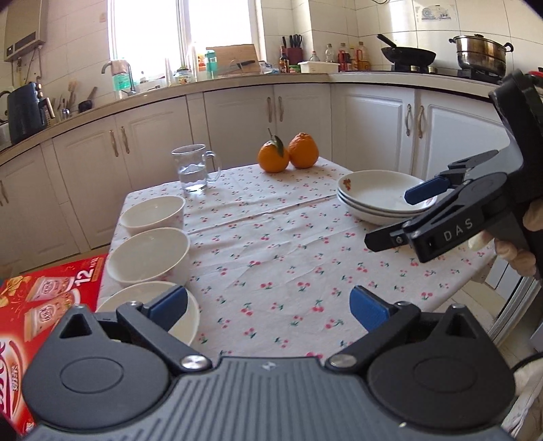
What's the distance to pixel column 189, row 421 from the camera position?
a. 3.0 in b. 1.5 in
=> b. 1.5 in
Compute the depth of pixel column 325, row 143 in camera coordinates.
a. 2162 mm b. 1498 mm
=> b. 1498 mm
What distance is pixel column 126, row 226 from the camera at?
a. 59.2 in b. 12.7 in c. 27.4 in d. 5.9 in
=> b. 12.7 in
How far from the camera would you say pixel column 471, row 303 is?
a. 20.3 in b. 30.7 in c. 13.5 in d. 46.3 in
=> b. 30.7 in
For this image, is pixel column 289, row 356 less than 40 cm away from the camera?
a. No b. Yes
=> b. Yes
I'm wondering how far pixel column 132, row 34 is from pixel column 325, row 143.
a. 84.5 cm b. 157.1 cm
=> b. 157.1 cm
